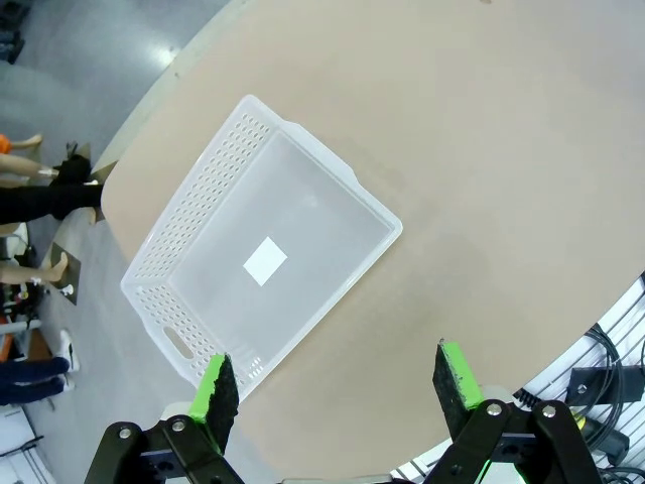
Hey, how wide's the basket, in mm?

213 mm.

